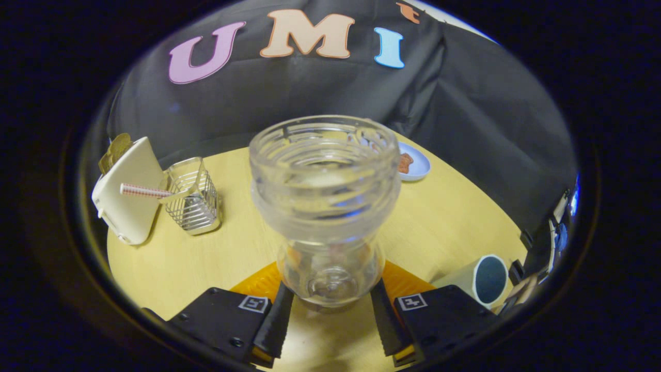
As the crow flies, the surface at (205, 238) to the surface at (394, 234) is eleven inches.
As the crow flies, the surface at (199, 213) to the surface at (404, 188) is fifteen inches.
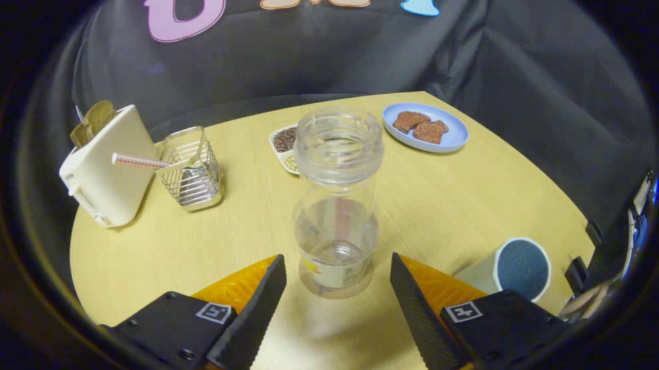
As the crow flies, the surface at (337, 278) to the surface at (179, 240) is eight inches.
As the crow flies, the surface at (285, 65) to the surface at (499, 90) is thirty-five inches.
